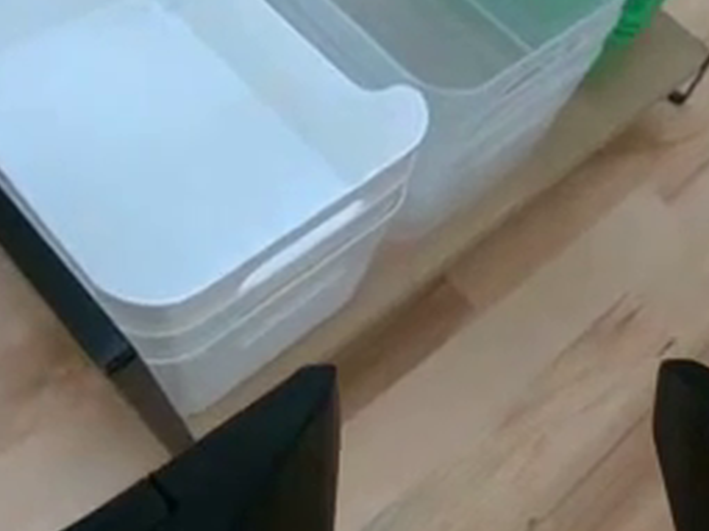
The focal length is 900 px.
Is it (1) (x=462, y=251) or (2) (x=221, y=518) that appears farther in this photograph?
(1) (x=462, y=251)

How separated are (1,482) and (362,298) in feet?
0.597

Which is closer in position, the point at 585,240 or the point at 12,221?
the point at 12,221

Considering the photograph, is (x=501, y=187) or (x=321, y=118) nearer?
(x=321, y=118)

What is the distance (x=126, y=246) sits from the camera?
0.420 meters

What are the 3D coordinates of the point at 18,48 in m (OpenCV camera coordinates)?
(-0.158, -0.102, 0.433)

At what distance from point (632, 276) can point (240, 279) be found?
11.69 inches

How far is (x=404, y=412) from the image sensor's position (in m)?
0.459

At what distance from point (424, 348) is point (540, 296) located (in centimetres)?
7.8

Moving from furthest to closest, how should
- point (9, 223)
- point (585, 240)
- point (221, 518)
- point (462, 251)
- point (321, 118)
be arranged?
point (585, 240), point (462, 251), point (321, 118), point (9, 223), point (221, 518)

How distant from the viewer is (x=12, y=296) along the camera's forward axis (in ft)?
1.509

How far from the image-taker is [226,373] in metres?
0.374

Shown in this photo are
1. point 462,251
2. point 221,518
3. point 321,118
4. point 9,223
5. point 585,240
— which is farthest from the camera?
point 585,240

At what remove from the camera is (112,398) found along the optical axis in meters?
0.440

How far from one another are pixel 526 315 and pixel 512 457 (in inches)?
3.26

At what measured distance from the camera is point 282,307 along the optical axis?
360mm

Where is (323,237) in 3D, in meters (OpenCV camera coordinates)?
(-0.010, -0.010, 0.327)

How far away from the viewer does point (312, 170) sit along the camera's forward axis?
0.436 meters

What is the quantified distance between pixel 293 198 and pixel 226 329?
121 mm

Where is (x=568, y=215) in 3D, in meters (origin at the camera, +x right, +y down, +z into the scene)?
(0.130, -0.030, 0.536)

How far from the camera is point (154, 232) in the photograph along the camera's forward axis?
1.393ft

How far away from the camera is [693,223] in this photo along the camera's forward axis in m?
0.547
